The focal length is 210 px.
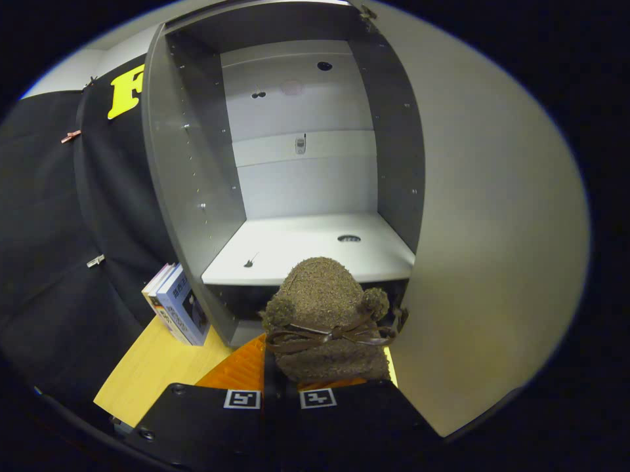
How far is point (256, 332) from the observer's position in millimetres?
402

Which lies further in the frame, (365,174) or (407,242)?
(365,174)

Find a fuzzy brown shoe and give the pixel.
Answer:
(329,321)

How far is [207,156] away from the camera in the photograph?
33.7 centimetres

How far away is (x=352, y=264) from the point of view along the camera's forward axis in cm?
32.4

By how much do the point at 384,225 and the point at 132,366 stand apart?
826 millimetres

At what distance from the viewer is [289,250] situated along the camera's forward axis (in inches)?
14.86

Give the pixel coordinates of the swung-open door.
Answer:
[485,216]

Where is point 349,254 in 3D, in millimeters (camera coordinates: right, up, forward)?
(58, -34, 354)

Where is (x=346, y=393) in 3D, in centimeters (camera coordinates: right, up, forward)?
(1.6, -6.9, 6.2)

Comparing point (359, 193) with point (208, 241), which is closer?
point (208, 241)

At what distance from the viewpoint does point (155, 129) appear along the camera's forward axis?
186mm

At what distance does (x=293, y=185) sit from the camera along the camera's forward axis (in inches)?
20.27

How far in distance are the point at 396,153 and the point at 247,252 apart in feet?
1.14

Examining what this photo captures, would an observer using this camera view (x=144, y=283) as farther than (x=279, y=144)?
Yes

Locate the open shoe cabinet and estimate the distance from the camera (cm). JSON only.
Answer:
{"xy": [197, 190], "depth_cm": 30.2}

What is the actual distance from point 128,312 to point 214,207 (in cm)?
95.3

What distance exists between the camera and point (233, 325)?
39.8cm

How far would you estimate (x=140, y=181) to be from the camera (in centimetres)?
59.2

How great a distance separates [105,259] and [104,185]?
39.3 cm
